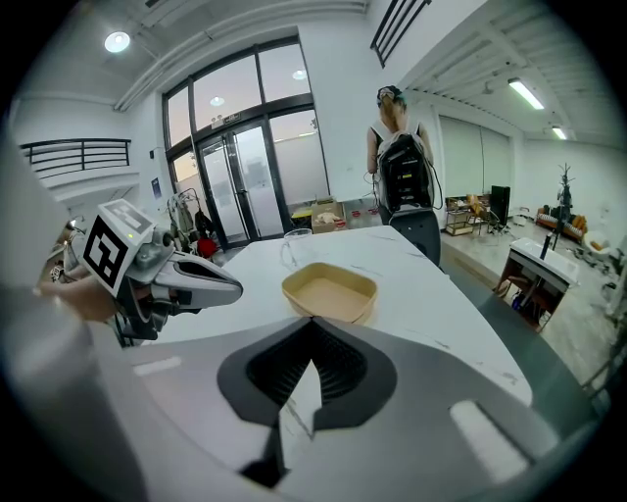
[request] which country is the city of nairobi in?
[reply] kenya
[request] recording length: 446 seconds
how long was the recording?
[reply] the recording was 446 seconds long.
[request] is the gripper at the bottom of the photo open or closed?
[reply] it looks closed
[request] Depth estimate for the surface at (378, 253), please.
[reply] 41.9 cm
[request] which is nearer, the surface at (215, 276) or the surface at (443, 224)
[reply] the surface at (215, 276)
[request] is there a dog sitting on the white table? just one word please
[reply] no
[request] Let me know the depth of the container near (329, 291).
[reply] 30.6 cm
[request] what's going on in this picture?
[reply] a gripper is held over a white marble-look table with a tan tray and a clear glass pitcher on it, in a bright room with tall glass doors and a person standing with their back turned.
